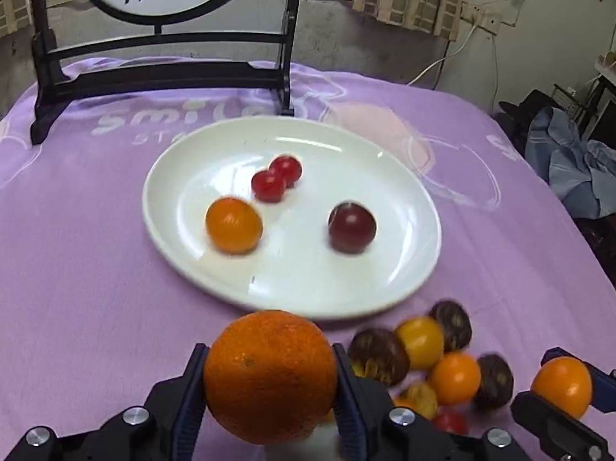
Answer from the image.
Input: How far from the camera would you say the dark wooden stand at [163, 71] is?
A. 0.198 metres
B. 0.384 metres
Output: B. 0.384 metres
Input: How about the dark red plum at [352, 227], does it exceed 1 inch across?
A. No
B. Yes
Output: B. Yes
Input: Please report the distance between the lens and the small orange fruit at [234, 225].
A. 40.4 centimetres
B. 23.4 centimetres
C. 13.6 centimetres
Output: B. 23.4 centimetres
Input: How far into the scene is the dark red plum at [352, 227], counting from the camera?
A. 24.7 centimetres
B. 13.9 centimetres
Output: A. 24.7 centimetres
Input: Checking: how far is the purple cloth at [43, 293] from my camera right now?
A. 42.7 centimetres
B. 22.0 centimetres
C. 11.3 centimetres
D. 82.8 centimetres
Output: B. 22.0 centimetres
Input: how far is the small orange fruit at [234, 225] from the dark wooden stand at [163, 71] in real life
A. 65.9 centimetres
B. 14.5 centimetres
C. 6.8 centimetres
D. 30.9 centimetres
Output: D. 30.9 centimetres
